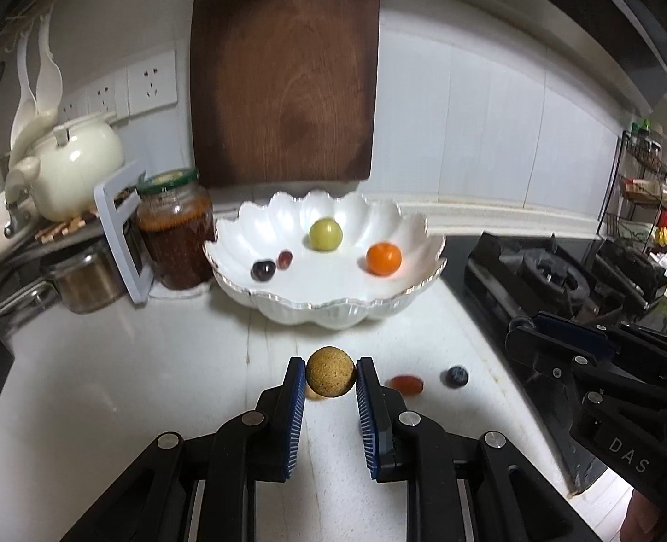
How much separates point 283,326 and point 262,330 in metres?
0.023

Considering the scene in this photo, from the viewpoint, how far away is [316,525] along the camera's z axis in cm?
13.2

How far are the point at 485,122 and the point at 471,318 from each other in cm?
38.3

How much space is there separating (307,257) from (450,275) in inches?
8.00

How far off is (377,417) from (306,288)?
0.267 meters

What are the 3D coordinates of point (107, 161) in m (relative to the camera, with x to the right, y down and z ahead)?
(-0.293, -0.151, 0.262)

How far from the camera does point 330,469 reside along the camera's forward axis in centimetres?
17.0

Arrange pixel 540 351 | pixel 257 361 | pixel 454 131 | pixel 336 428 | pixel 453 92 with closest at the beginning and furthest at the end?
1. pixel 540 351
2. pixel 336 428
3. pixel 257 361
4. pixel 453 92
5. pixel 454 131

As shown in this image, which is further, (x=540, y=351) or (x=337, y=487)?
(x=337, y=487)

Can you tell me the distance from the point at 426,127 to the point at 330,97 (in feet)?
0.589

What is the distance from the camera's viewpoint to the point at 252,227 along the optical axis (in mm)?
391

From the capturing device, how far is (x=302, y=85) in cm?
33.6

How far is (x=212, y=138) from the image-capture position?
353 mm

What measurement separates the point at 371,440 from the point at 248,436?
3.6 centimetres

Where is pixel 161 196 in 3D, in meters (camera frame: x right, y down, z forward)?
(-0.193, -0.088, 0.270)

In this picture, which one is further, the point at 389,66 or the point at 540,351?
the point at 389,66

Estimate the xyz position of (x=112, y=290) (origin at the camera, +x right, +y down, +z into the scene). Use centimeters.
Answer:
(-30.7, 2.0, 30.6)

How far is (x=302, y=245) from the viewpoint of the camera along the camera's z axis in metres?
0.418

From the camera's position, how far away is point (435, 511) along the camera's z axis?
0.040 m

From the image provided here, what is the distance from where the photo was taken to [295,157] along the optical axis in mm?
393

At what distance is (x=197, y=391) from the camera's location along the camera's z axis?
0.722 feet

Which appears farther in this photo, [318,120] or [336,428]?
[318,120]

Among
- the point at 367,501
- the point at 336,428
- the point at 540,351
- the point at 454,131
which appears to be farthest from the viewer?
the point at 454,131
